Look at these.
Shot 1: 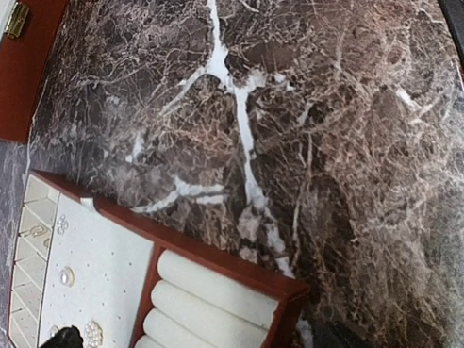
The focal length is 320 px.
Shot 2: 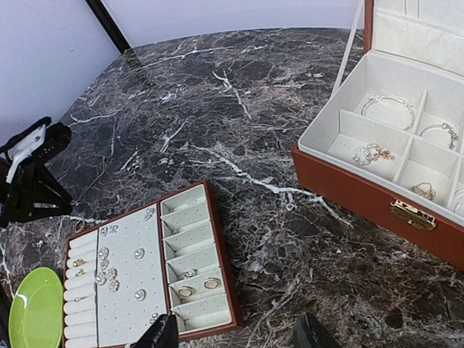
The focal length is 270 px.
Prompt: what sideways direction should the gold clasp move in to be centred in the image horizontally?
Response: Left.

